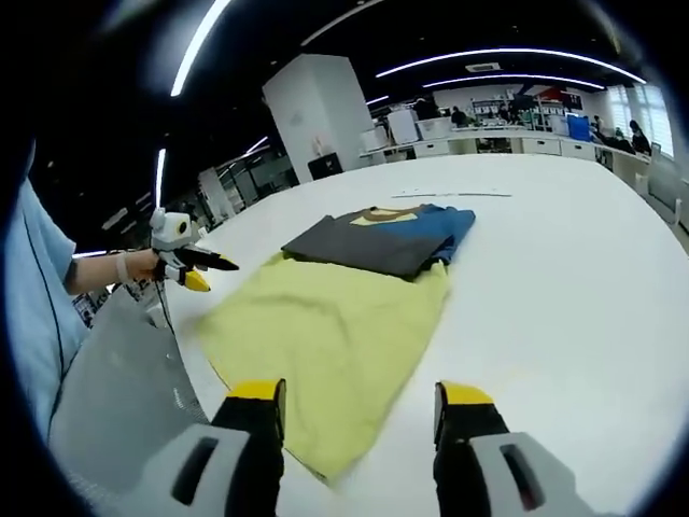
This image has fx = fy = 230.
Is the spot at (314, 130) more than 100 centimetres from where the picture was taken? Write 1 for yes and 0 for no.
1
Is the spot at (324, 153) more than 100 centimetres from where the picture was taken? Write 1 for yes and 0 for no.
1
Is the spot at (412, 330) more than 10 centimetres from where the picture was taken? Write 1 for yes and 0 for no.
1
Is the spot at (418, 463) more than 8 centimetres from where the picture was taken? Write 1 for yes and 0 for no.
1
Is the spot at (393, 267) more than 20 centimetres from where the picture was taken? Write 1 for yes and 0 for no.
1
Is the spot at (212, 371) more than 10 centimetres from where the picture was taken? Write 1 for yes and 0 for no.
1
